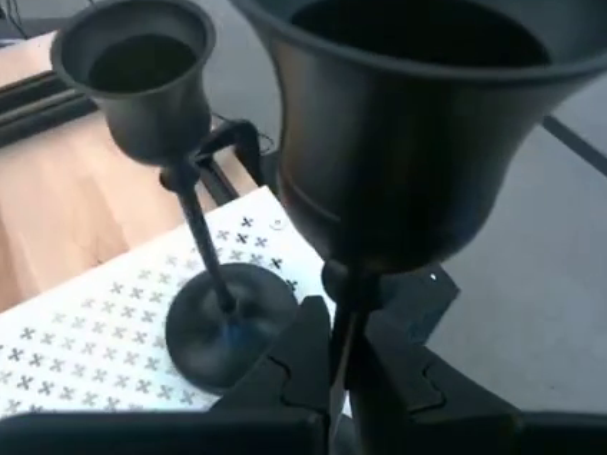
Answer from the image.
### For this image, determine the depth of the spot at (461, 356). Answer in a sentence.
The z-distance from the camera to the spot at (461, 356) is 50.1 inches.

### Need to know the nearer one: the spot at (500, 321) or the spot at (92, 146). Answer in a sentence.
Weighing the spot at (500, 321) against the spot at (92, 146) for camera distance, the nearer is the spot at (92, 146).

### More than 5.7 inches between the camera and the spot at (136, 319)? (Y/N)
Y

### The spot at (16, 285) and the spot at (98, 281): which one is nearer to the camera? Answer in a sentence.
Looking at the spot at (16, 285) and the spot at (98, 281), what sits nearer the lens is the spot at (98, 281).

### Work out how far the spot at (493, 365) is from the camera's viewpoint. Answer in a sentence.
As far as I can tell, the spot at (493, 365) is 49.6 inches from the camera.

